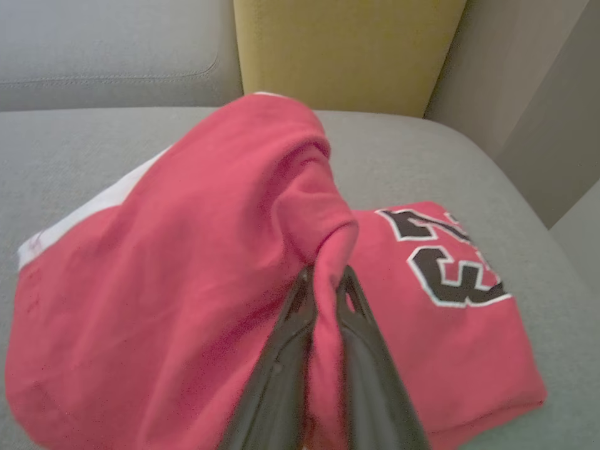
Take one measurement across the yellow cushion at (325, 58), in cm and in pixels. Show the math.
True size ≈ 30.0 cm
Endpoints: (239, 58), (443, 58)
Size in the image = 443 - 239 = 204 px
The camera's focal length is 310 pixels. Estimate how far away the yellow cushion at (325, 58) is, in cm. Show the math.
Depth = focal length * true size / size in the image = 310 * 30.0 / 204 = 45.6 cm
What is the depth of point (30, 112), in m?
0.33
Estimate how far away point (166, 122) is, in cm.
33.3
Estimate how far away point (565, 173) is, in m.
0.47
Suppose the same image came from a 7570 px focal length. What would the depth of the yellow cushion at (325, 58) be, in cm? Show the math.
Depth = focal length * true size / size in the image = 7570 * 30.0 / 204 = 1113.2 cm
